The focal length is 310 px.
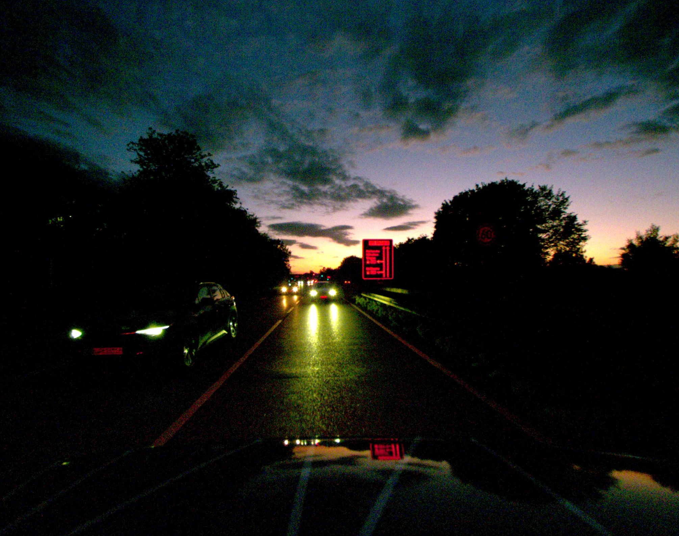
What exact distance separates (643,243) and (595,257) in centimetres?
4190

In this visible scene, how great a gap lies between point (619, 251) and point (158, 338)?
133 feet

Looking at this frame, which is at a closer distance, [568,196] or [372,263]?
[372,263]

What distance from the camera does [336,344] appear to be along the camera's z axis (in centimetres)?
791

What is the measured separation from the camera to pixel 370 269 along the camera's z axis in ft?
83.3

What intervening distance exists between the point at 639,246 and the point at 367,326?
34.6 meters

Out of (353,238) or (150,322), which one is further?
(353,238)

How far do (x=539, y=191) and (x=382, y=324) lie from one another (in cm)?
2766

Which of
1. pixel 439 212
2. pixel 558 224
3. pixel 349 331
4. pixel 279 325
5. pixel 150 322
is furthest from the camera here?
pixel 439 212

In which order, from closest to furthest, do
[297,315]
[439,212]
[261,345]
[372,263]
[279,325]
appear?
1. [261,345]
2. [279,325]
3. [297,315]
4. [372,263]
5. [439,212]

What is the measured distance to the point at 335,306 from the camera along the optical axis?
18688 millimetres

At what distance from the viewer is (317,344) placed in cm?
789

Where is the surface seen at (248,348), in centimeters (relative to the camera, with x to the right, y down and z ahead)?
(-232, 203, 747)

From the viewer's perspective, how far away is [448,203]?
3834 centimetres

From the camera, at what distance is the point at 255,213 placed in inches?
2368

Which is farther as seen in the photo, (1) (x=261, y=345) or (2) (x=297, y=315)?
(2) (x=297, y=315)

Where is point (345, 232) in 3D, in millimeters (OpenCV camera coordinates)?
(335, -2862, 25194)

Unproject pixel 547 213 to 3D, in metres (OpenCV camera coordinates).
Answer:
(17.50, -4.53, 28.03)

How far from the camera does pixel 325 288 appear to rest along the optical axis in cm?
2396

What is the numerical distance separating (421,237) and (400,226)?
3312 centimetres

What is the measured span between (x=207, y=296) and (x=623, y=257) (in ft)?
127

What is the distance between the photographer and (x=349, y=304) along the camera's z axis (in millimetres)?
19854

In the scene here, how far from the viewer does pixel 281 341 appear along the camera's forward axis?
27.2ft
